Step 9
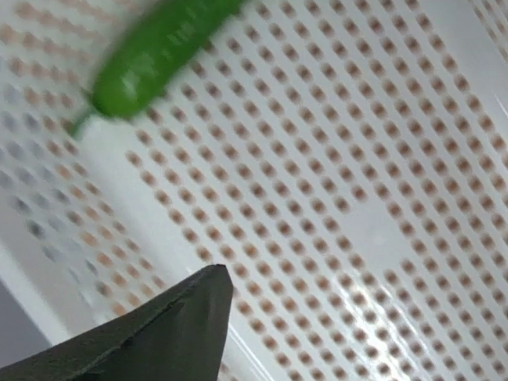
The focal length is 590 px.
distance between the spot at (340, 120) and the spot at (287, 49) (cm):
4
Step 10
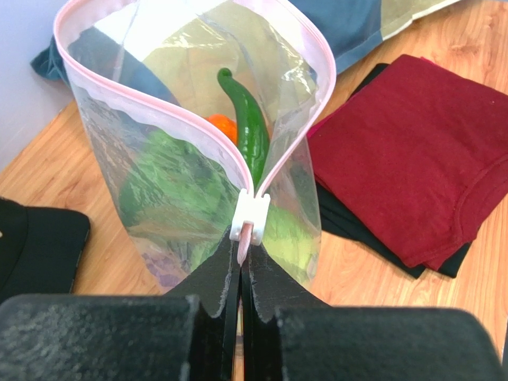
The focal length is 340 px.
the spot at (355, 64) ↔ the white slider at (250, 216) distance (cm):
53
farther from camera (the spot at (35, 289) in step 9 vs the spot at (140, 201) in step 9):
spot at (140, 201) in step 9
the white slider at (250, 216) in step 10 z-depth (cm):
13
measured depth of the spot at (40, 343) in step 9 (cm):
35
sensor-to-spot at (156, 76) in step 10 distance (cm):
20
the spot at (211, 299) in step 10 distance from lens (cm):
7
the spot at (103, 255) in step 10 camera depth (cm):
44
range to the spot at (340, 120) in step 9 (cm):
30
